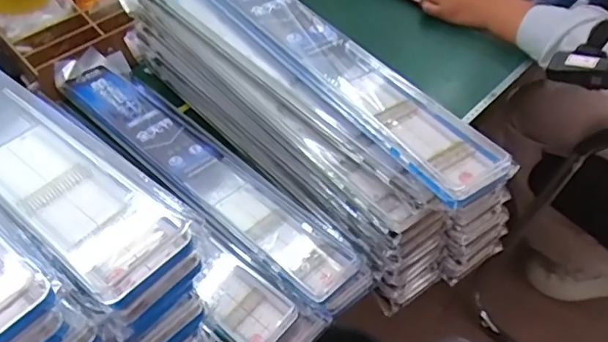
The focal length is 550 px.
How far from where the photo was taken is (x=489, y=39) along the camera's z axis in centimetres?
69.7

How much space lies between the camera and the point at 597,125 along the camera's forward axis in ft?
2.61

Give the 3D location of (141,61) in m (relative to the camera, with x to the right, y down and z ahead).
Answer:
(-0.207, -0.139, 0.696)

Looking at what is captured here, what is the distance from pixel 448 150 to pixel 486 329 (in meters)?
0.85

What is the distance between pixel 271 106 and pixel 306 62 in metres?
0.06

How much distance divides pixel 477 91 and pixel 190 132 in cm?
38.3

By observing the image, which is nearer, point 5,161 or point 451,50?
point 5,161

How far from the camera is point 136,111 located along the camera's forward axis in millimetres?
610

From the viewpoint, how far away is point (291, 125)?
18.72 inches

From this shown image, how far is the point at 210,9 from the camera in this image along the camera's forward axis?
21.70 inches

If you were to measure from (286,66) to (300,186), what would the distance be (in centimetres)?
10.8

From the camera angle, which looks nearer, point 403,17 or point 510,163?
point 510,163

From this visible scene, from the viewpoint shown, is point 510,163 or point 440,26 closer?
point 510,163

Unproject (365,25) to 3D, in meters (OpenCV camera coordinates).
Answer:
(0.097, -0.229, 0.863)

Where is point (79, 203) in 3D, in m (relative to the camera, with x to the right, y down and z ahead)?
(-0.123, 0.018, 0.299)

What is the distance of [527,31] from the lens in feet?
2.21

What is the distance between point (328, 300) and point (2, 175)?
254 millimetres

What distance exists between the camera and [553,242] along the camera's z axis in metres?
1.09

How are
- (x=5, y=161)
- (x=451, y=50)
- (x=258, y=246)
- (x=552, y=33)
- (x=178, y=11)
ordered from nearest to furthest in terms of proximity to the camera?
(x=5, y=161) → (x=258, y=246) → (x=178, y=11) → (x=552, y=33) → (x=451, y=50)

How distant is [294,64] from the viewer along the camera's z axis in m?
0.47

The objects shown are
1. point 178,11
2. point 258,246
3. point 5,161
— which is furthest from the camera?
point 178,11

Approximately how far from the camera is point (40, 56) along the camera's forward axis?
0.68 metres

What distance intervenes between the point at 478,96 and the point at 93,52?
1.639 ft
